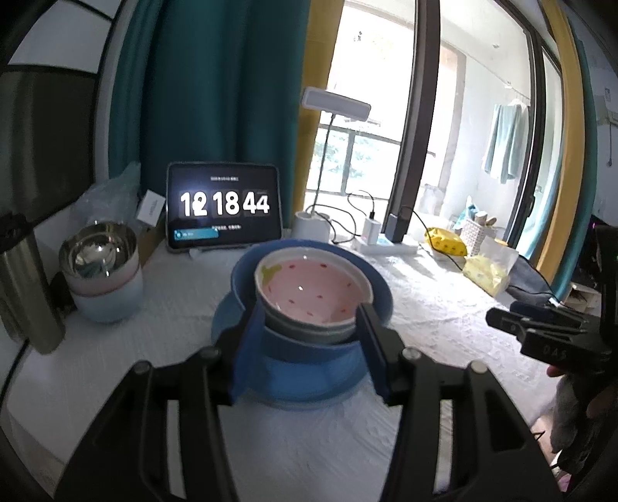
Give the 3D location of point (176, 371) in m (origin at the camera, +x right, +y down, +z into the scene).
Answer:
(-0.045, 0.042, 0.065)

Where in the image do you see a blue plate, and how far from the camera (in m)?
[321, 390], 0.213 m

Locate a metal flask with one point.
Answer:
(27, 294)

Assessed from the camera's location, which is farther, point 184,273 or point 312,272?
point 184,273

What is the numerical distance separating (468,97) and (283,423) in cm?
288.4

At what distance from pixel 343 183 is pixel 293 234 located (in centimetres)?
176.6

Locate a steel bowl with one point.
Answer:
(99, 251)

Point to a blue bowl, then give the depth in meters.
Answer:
[309, 350], 0.174 meters

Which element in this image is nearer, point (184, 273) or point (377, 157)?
point (184, 273)

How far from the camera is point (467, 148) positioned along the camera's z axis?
1.942 meters

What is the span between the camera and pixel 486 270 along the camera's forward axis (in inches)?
18.38

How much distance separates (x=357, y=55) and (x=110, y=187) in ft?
7.125

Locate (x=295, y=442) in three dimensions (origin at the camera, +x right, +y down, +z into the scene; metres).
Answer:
(-0.011, 0.180, 0.166)

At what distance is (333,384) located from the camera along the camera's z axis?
221 millimetres

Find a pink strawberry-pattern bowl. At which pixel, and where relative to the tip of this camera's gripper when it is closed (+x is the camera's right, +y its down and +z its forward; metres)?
(313,290), offset (0.007, 0.011, 0.132)

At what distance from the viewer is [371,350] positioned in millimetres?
83

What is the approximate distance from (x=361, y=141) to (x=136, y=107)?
201.8 cm

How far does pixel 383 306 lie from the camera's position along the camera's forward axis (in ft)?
0.752

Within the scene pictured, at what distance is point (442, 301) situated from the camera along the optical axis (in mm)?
416

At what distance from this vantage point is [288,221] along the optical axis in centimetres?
58.3

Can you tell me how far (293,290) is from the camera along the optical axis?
0.260 meters

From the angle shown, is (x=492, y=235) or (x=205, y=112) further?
(x=492, y=235)
